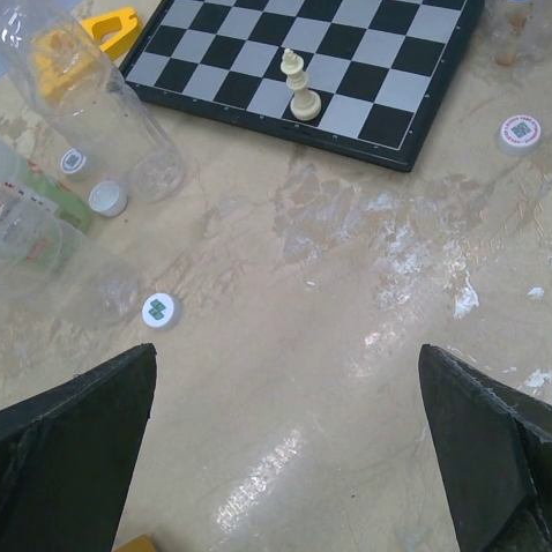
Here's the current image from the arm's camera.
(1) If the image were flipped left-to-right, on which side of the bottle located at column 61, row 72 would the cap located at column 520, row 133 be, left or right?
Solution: left
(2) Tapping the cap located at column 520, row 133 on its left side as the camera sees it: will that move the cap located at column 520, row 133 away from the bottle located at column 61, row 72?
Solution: yes
